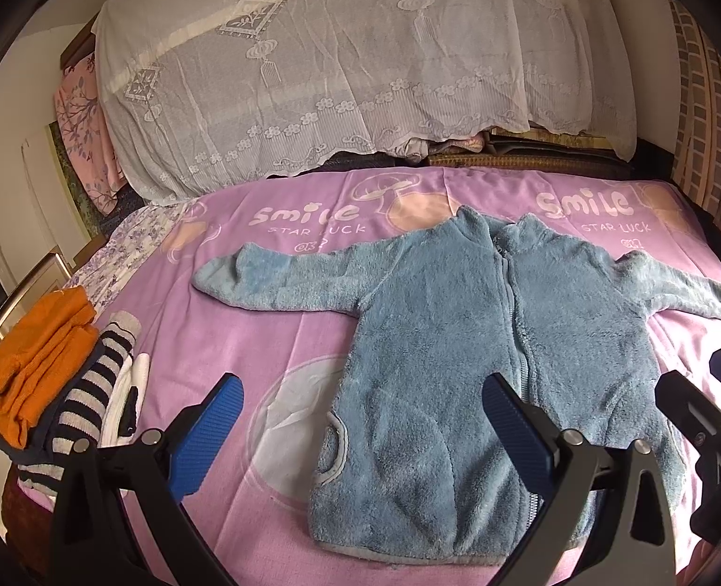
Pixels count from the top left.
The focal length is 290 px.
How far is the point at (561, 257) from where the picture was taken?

That's 33.5 cm.

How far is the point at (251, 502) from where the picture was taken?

That's 18.2 cm.

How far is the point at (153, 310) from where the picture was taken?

That's 39.4 cm.

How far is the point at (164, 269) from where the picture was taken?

That's 50.1 cm.

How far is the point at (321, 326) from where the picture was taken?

That's 32.9 cm.

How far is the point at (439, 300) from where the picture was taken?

That's 31.0 cm.

